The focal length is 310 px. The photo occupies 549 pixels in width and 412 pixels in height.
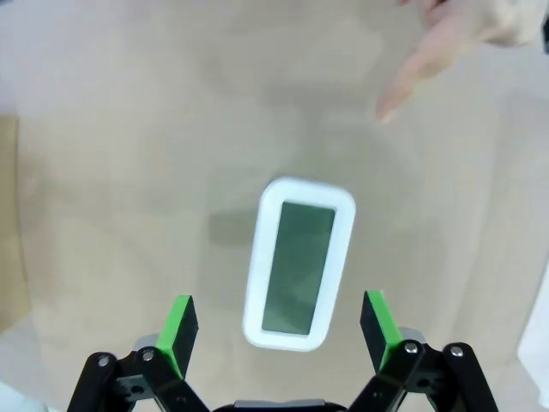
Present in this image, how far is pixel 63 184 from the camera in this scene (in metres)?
0.269

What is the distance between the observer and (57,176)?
268 millimetres

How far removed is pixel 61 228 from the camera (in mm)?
278

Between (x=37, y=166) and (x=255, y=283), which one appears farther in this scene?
(x=37, y=166)

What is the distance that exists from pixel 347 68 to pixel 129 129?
202 mm

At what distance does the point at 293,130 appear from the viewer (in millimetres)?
258

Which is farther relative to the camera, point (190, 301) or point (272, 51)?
point (272, 51)

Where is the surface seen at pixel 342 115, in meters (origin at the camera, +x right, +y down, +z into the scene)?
(0.058, -0.083, 0.255)

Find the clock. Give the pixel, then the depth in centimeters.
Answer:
[298, 266], 23.5 centimeters

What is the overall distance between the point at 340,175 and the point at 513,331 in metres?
0.315

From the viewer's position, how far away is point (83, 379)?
8.0 centimetres

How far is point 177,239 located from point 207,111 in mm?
118

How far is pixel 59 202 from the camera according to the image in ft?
0.895

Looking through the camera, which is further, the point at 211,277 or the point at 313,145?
the point at 211,277

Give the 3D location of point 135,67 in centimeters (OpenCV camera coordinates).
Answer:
(-12.8, -13.4, 24.7)

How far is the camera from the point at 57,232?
0.279 metres

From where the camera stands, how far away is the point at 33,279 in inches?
11.48

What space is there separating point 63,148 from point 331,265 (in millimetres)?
281
